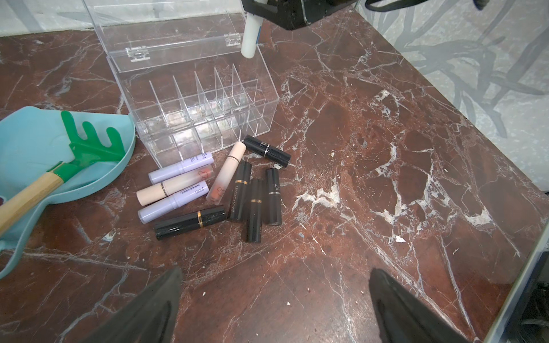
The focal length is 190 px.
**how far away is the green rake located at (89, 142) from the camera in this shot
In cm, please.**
It's 24.2 cm away.

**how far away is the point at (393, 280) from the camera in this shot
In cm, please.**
It's 8.1 cm away.

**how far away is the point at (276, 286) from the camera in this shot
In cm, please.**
It's 23.4 cm away.

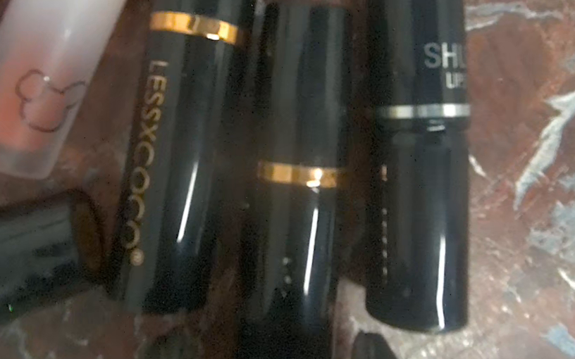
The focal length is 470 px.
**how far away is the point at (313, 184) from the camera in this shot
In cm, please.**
It's 8.9 cm away.

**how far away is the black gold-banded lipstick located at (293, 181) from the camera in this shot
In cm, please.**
It's 8.8 cm away.

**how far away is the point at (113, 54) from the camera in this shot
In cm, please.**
It's 9.8 cm away.

